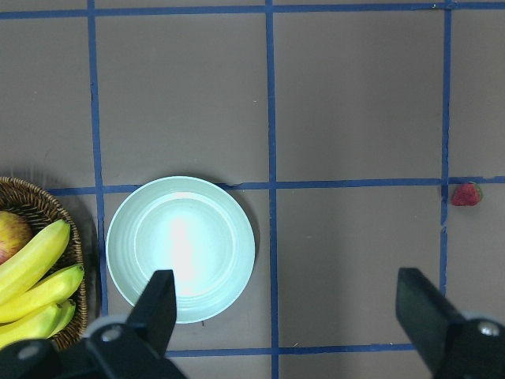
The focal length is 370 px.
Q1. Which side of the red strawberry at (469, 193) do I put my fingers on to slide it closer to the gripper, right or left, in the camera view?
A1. right

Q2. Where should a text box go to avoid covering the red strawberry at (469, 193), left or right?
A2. left

